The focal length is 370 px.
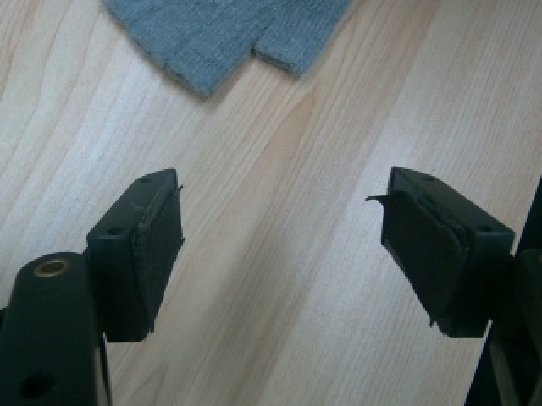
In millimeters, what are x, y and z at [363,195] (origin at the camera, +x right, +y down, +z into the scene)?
(43, -4, 175)

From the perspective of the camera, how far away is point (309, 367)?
158mm

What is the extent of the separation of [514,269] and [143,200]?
82 mm

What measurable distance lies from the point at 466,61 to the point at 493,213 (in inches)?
3.20

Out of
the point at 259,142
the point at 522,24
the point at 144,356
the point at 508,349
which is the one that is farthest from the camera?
the point at 522,24

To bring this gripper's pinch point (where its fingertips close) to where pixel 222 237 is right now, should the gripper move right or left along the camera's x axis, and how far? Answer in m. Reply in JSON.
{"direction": "left", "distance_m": 0.023}

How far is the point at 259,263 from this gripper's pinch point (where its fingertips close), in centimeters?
6.4

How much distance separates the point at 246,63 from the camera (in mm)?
181

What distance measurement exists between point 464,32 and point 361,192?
0.355 ft

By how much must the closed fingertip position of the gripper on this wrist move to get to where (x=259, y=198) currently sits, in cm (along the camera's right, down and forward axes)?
(-0.6, 0.3, 6.1)

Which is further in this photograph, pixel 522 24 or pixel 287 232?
pixel 522 24

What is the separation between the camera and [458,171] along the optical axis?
7.21 inches

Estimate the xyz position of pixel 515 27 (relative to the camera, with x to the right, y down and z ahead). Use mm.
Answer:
(133, -96, 203)

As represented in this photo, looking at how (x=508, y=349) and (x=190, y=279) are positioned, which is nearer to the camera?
(x=508, y=349)

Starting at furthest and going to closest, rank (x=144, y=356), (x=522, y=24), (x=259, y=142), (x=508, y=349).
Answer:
(x=522, y=24)
(x=259, y=142)
(x=144, y=356)
(x=508, y=349)

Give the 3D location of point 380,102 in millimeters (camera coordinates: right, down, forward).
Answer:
(54, -50, 186)

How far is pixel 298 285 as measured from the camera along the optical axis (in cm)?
16.4

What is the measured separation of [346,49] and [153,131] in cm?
10.5

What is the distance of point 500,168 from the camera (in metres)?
0.186

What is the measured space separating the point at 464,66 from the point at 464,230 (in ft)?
0.508

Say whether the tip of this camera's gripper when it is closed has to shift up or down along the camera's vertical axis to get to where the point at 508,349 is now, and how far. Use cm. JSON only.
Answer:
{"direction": "down", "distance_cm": 3.2}

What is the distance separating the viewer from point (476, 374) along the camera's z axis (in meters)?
0.184

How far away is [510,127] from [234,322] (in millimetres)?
169

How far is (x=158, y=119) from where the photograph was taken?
0.171 meters

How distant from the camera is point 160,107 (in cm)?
17.2

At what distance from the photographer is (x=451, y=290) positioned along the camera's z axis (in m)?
0.079

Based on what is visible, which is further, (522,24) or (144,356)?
(522,24)
